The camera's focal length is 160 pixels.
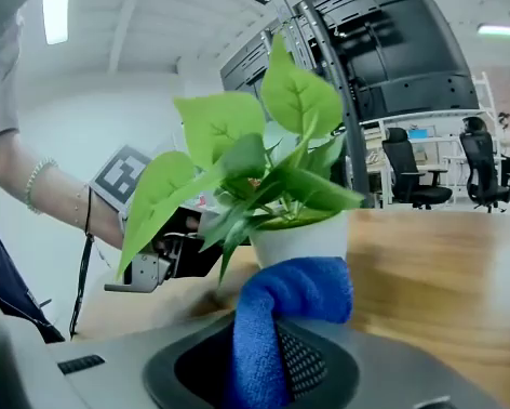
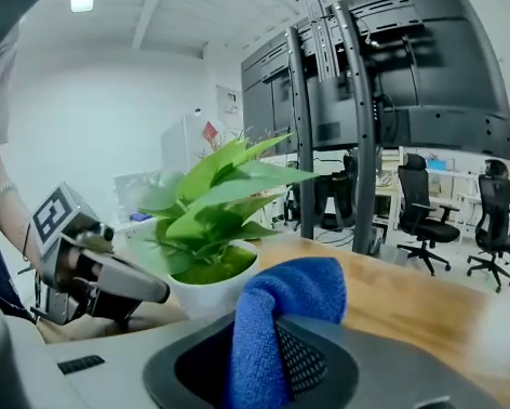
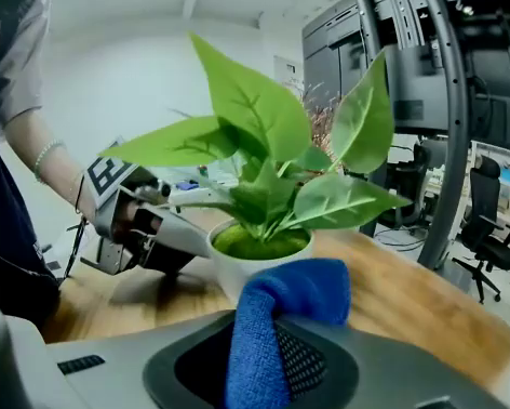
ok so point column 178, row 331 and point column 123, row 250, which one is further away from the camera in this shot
point column 123, row 250

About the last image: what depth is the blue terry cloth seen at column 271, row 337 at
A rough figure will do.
about 7 cm

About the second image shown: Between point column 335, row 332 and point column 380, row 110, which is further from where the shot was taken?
point column 380, row 110

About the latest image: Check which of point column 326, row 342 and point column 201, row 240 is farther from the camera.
point column 201, row 240

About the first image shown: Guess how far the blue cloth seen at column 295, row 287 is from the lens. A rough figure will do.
about 9 cm

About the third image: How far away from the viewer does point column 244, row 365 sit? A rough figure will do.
about 5 cm

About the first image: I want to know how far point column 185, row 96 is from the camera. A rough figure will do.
about 186 cm

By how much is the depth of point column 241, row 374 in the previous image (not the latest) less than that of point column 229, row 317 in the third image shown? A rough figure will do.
3 cm

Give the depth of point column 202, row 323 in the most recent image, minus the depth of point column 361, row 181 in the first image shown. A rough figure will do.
-40 cm

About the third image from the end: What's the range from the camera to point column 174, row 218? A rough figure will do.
about 17 cm

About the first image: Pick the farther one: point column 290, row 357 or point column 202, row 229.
point column 202, row 229

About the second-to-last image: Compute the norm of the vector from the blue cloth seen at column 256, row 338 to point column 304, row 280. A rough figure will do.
about 5 cm

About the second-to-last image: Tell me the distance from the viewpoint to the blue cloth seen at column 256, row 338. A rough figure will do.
about 6 cm

